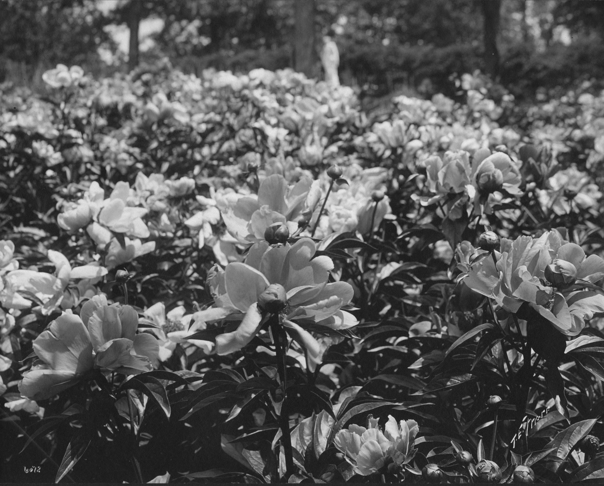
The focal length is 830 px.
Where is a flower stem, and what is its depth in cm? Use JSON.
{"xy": [283, 383], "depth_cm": 87.5}
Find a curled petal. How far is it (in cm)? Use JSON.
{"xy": [240, 332], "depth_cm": 79.4}
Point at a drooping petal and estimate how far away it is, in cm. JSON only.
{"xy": [46, 382], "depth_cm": 84.6}
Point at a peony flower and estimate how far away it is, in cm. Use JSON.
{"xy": [295, 287], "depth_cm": 84.0}
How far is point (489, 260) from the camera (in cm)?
88.1
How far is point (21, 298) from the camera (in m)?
1.079
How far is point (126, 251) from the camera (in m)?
1.179
